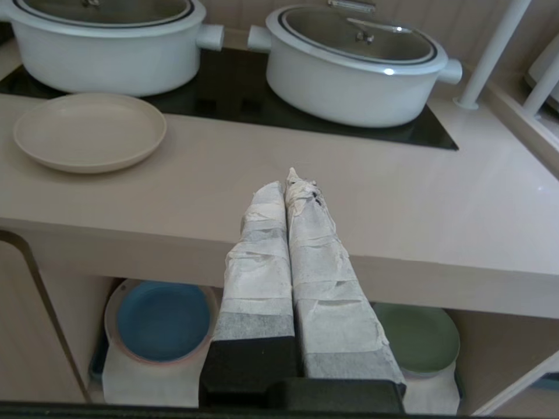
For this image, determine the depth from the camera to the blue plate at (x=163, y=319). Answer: Roughly 30.1 in
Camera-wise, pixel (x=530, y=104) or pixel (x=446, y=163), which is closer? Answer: Pixel (x=446, y=163)
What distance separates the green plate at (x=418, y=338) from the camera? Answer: Roughly 32.7 in
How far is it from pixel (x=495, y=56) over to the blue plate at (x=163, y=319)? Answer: Roughly 33.1 in
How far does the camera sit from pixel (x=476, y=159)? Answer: Roughly 25.2 in
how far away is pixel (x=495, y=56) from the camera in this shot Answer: Roughly 29.1 in
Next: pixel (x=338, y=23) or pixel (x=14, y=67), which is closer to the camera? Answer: Pixel (x=14, y=67)
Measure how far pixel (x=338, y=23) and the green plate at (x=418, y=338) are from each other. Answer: Roughly 27.3 in
